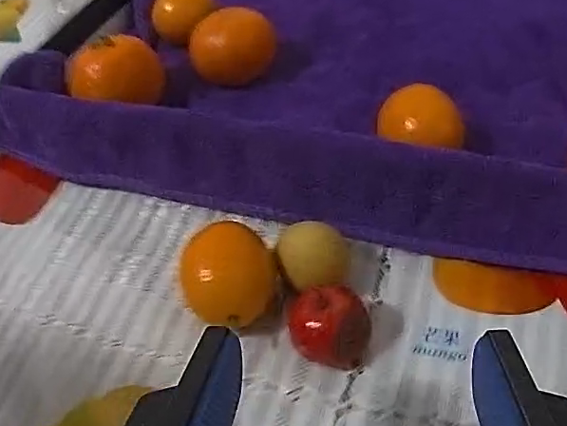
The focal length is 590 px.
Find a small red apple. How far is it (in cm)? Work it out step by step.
Position in the image: (327, 317)
Endpoints: (288, 327), (370, 327)
Size in the image = 370 - 288 = 82 px
Real size: about 2.4 cm
Depth = focal length * real size / size in the image = 590 * 2.4 / 82 = 17.3 cm
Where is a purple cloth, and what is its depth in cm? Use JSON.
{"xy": [522, 29], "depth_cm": 29.3}
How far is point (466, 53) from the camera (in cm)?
27.7
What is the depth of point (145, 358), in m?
0.175
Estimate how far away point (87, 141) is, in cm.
21.6
